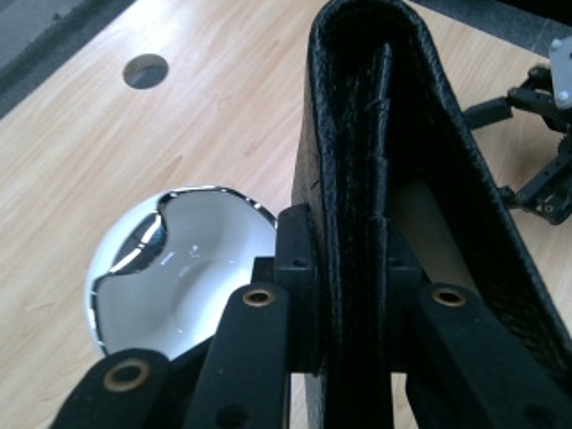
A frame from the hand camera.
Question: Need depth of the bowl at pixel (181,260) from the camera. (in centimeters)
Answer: 30.4 cm

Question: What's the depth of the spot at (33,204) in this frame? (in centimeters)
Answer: 36.2 cm

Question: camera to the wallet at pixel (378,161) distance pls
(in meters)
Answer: 0.084 m

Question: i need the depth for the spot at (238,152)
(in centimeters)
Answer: 37.7 cm

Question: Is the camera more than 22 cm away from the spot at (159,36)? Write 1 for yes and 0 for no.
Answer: 1

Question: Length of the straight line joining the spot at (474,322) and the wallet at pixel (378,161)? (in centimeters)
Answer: 3.7 cm

